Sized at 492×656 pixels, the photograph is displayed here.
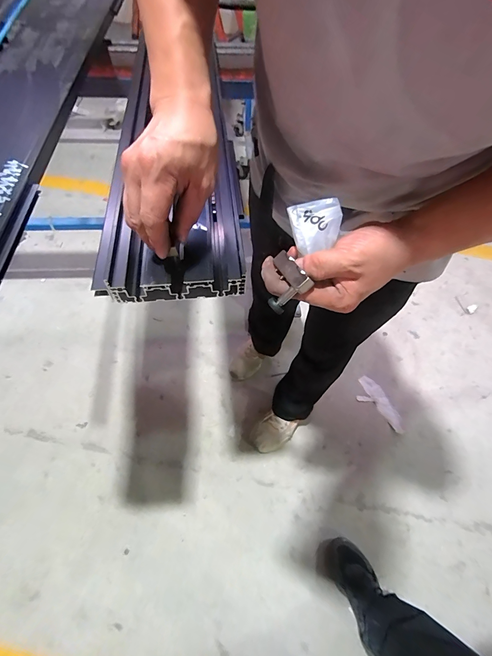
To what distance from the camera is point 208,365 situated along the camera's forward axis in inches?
49.81

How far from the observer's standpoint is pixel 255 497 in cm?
103.0

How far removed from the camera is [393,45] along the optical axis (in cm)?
19.9

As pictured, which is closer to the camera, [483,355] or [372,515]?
[372,515]

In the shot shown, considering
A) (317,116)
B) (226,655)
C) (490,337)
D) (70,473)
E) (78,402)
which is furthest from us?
(490,337)

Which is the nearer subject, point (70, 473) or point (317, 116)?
point (317, 116)

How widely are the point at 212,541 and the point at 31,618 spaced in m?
0.528

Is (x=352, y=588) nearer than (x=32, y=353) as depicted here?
Yes

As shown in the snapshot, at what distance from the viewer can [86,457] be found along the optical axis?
1062 mm

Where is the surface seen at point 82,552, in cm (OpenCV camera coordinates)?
(-46.9, 64.4, 89.4)

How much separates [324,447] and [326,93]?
107.9cm

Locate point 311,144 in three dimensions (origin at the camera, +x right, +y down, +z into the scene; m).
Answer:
(0.063, -0.176, 0.299)

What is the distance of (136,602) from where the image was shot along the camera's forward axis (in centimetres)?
85.8

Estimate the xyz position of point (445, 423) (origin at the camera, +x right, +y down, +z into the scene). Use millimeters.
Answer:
(765, 366, 1198)

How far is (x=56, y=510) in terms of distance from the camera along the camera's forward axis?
955mm

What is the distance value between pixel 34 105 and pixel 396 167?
56.3cm

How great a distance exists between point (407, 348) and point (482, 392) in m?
0.327

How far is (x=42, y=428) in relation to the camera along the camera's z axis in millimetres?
1124

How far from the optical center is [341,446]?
1104 mm

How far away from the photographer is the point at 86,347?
1310 millimetres

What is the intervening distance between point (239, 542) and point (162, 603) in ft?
0.831

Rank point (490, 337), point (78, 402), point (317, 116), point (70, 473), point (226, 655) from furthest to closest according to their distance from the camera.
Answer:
1. point (490, 337)
2. point (78, 402)
3. point (70, 473)
4. point (226, 655)
5. point (317, 116)

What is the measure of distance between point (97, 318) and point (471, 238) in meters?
1.393
